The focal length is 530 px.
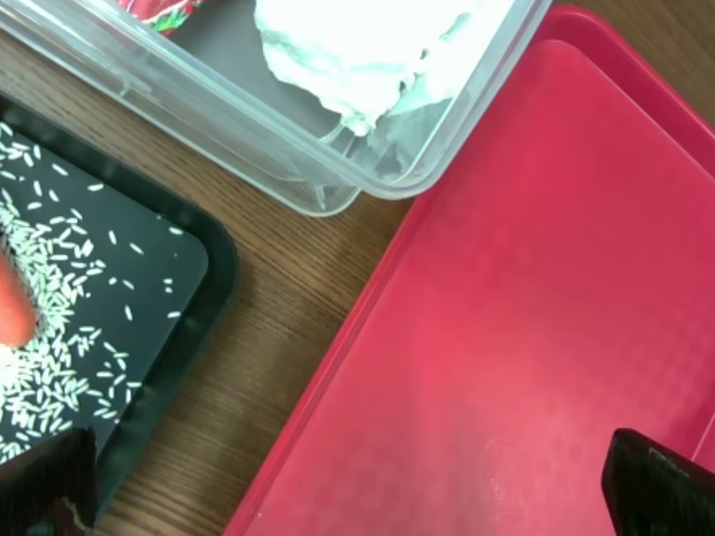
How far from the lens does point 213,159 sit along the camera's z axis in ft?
0.821

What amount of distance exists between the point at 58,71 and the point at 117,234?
7.5 centimetres

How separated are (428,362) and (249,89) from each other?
0.172 m

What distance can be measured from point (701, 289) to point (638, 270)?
0.059 metres

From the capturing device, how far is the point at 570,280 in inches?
12.74

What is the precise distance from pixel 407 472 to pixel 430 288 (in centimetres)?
10.5

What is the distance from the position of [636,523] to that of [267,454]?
21.5 cm

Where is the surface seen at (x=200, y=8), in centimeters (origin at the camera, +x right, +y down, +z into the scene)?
(-7.2, -11.9, 24.0)

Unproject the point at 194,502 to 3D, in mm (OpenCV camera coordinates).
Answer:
(-82, 118, 261)

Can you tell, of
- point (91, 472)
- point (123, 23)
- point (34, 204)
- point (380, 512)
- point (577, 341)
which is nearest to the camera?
point (91, 472)

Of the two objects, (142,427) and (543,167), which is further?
(543,167)

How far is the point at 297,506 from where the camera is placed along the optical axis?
0.276 m

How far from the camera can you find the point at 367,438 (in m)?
0.287

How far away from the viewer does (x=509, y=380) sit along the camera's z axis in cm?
31.4

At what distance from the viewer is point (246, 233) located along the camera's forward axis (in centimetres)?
26.0

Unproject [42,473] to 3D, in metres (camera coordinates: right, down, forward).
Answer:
(-0.048, 0.031, 0.078)

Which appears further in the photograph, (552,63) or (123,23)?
(552,63)

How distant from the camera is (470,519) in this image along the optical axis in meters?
0.312

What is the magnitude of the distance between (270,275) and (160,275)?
5.2cm

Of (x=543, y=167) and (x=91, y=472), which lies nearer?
(x=91, y=472)

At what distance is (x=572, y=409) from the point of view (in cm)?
33.1

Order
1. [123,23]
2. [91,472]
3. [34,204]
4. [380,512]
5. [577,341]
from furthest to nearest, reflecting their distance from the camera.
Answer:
[577,341], [380,512], [34,204], [123,23], [91,472]

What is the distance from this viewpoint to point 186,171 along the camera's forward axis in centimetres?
24.9
